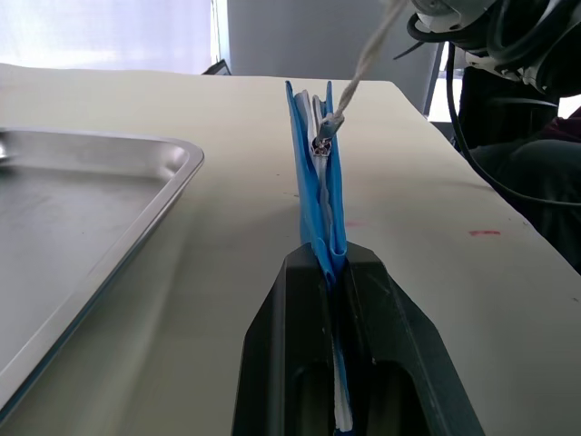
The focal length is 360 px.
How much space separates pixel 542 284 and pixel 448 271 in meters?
0.05

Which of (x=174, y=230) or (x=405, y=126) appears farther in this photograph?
(x=405, y=126)

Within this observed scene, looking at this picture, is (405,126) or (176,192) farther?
(405,126)

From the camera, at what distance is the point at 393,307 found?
66mm

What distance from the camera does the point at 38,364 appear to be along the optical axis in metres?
0.11

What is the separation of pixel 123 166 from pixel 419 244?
0.24 meters

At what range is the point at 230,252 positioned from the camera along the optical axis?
0.689ft

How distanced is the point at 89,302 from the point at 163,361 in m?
0.04

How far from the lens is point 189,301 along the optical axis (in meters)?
0.18

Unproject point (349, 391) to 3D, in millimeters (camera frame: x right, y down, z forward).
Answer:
(11, 32, 66)

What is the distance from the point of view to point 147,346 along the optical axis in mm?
157

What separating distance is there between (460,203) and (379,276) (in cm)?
23.1

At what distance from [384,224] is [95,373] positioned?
0.18 meters

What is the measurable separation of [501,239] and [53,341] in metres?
0.25

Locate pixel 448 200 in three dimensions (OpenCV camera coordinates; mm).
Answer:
(121, -13, 276)

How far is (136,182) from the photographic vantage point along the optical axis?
28.8 cm

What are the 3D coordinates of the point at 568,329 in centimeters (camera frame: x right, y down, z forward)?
(13.2, 5.3, 16.9)

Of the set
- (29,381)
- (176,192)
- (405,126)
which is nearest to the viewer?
(29,381)

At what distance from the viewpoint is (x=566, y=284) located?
195 mm

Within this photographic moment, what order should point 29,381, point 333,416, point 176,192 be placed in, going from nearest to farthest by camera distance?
point 333,416, point 29,381, point 176,192

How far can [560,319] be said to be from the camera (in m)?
0.17

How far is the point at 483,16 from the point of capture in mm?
203

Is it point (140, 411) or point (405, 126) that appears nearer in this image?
point (140, 411)
